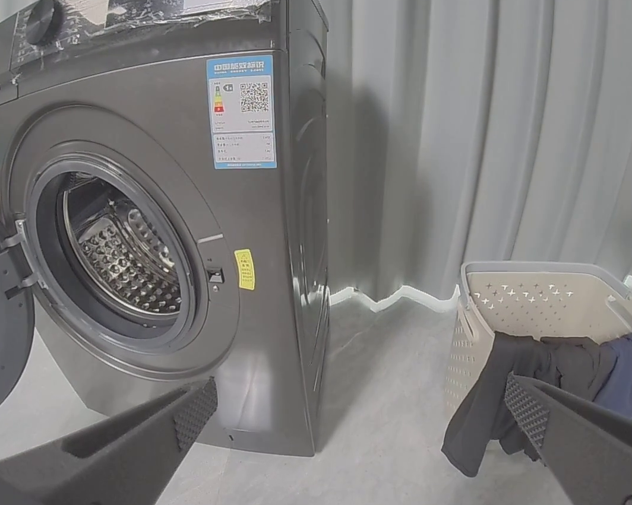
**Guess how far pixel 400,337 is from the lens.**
approximately 36.5 inches

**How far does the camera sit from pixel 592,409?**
approximately 2.2 inches

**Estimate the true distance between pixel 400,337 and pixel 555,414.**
approximately 35.9 inches

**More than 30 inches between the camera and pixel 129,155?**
no

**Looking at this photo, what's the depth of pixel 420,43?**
approximately 27.7 inches

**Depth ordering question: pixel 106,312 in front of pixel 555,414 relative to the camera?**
no

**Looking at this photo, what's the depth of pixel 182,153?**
approximately 12.4 inches

